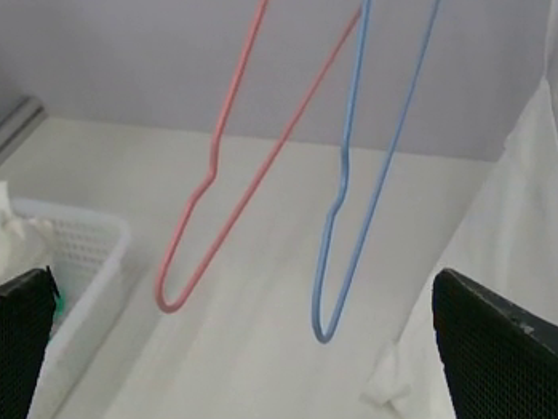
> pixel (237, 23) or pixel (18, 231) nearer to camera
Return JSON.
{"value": "pixel (18, 231)"}
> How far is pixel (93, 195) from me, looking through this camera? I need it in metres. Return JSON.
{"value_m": 0.860}
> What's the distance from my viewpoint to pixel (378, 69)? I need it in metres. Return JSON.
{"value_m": 0.753}
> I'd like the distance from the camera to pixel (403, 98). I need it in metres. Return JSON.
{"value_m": 0.769}
